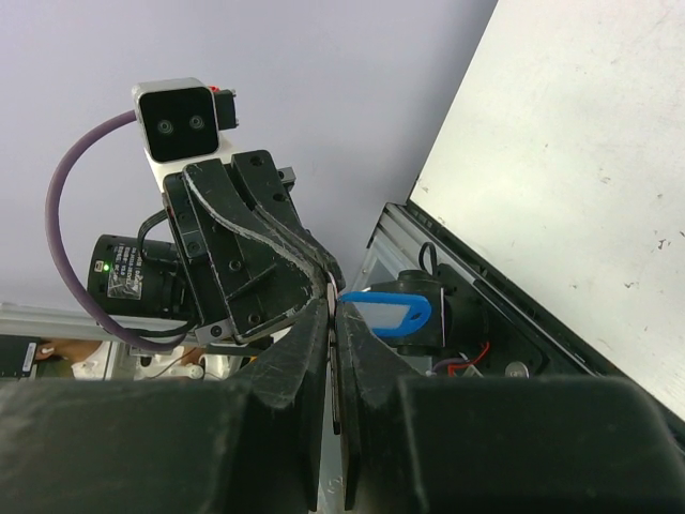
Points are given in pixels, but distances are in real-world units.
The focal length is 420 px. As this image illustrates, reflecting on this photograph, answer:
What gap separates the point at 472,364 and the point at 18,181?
0.60m

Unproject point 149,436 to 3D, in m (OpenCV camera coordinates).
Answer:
(-0.014, 0.013, 0.030)

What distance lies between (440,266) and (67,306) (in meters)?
0.55

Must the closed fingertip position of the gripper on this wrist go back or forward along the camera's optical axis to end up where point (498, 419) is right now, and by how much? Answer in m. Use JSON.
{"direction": "back", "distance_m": 0.118}

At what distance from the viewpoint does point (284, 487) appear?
0.05 m

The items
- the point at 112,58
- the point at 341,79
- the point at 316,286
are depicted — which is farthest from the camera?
the point at 341,79

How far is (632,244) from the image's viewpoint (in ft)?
1.22

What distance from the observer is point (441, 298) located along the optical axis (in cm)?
43.7

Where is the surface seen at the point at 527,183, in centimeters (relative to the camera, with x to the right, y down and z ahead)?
(21.5, -8.3, 48.3)

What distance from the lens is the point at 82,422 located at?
0.101ft

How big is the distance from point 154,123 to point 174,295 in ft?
0.38

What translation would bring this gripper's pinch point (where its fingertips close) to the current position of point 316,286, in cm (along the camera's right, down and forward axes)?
(-0.6, -0.7, 1.2)

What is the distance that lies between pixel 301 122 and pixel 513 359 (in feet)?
1.40

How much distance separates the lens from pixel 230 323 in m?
0.22

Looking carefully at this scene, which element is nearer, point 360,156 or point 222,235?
point 222,235

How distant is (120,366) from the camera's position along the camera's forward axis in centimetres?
82.2

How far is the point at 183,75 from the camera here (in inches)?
21.07

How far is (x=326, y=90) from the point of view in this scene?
0.61 meters

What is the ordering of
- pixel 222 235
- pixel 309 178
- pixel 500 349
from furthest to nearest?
pixel 309 178 > pixel 500 349 > pixel 222 235

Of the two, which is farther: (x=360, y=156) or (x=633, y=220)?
(x=360, y=156)

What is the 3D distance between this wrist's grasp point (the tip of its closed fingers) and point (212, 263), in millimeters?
95

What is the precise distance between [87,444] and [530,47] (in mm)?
604

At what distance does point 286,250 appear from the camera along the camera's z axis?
0.573 ft

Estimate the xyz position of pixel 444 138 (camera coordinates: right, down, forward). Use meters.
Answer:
(0.155, -0.174, 0.626)

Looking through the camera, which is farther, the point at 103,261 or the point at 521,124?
the point at 521,124

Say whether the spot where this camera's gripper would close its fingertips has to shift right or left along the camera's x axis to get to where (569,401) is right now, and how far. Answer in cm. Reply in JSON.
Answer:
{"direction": "right", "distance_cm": 2.1}

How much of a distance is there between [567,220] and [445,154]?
234 mm
